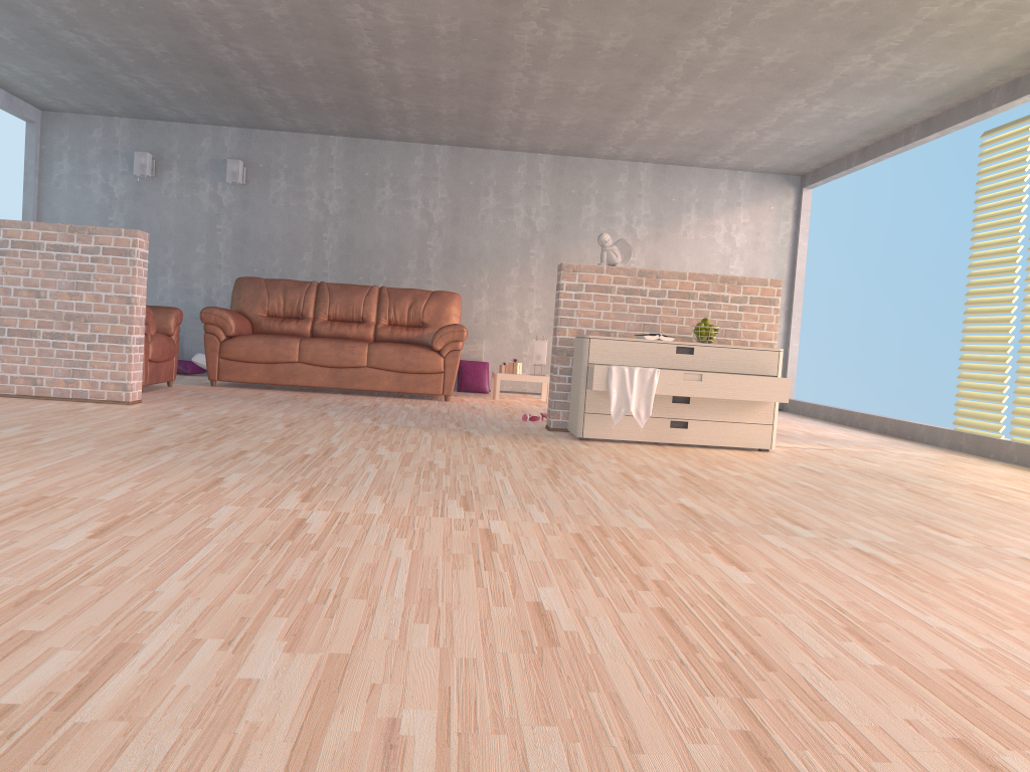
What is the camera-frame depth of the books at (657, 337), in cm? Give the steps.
Edges: (635, 335), (674, 338)
Physical size parallel to the image plane ≈ 23.1 cm
Size in the image = √((674 − 635)² + (338 − 335)²) = 39 px
Focal length ≈ 890 px
Depth = focal length × physical size ÷ size in the image = 890 × 23.1 ÷ 39 = 527.2 cm
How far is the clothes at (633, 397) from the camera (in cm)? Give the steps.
Edges: (641, 367), (641, 428)
Physical size parallel to the image plane ≈ 34.3 cm
Size in the image = 428 − 367 = 61 px
Depth = focal length × physical size ÷ size in the image = 890 × 34.3 ÷ 61 = 500.4 cm
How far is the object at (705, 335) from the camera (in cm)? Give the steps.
Edges: (693, 333), (720, 333)
Physical size parallel to the image plane ≈ 16.7 cm
Size in the image = 720 − 693 = 27 px
Depth = focal length × physical size ÷ size in the image = 890 × 16.7 ÷ 27 = 550.5 cm
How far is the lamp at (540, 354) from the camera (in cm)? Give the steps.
Edges: (540, 338), (539, 373)
Physical size parallel to the image plane ≈ 32.5 cm
Size in the image = √((540 − 539)² + (373 − 338)²) = 35 px
Depth = focal length × physical size ÷ size in the image = 890 × 32.5 ÷ 35 = 826.4 cm
